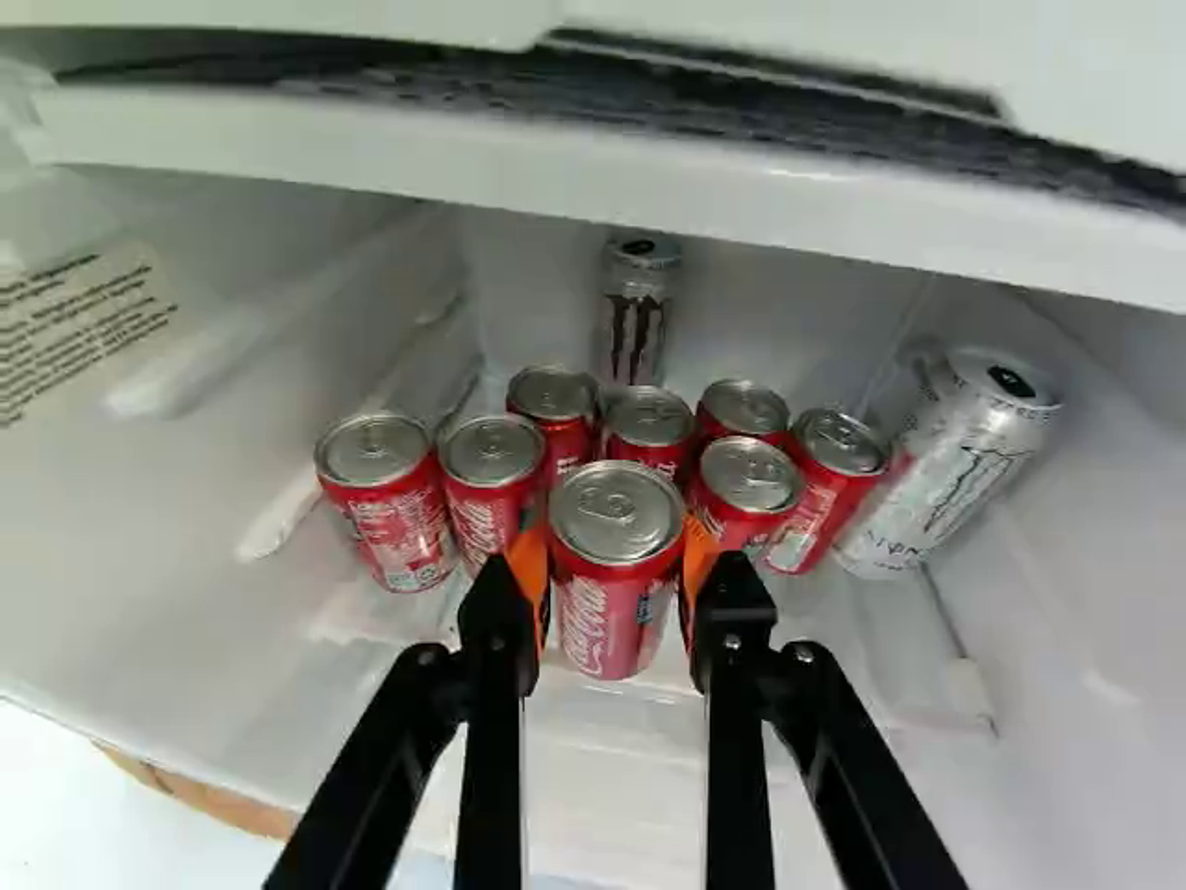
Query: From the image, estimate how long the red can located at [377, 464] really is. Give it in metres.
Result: 0.107 m.
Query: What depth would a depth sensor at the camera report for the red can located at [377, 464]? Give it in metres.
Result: 0.211 m.
